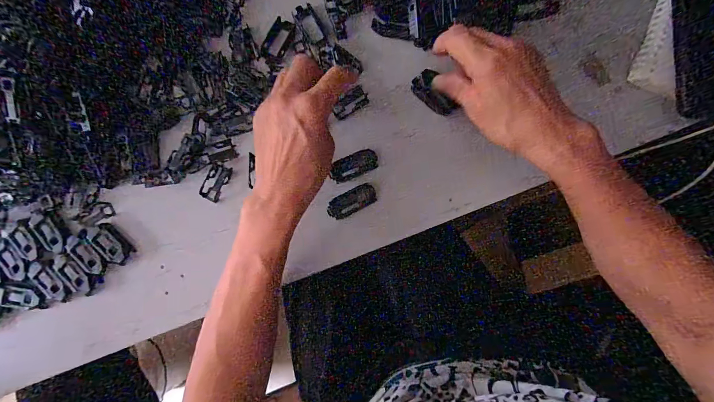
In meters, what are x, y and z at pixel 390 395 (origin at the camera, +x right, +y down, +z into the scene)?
(0.040, 0.228, 0.377)

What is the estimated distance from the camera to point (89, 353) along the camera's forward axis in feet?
1.10

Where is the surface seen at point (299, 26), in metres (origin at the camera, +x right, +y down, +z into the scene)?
(-0.062, -0.189, 0.347)

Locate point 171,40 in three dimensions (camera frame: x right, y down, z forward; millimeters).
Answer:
(-200, -174, 347)

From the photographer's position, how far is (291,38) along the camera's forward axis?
34.8 centimetres

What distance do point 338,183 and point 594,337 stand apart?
32.3 centimetres

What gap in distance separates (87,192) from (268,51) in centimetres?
24.3

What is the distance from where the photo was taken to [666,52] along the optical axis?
31.0cm

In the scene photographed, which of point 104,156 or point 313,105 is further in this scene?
point 104,156

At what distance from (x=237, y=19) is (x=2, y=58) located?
0.713ft

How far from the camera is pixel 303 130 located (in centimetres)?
24.4

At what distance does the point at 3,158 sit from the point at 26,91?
0.09 meters

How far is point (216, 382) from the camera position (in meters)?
0.25

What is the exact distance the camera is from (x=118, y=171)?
336mm

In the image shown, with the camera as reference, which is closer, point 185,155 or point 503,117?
point 503,117

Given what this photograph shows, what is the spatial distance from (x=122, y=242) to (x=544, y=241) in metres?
0.48

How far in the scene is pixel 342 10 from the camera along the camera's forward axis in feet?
1.12

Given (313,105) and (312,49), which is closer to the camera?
(313,105)

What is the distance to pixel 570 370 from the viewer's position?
35.9 centimetres

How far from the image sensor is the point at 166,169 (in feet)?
1.11

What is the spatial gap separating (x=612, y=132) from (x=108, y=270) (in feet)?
1.78
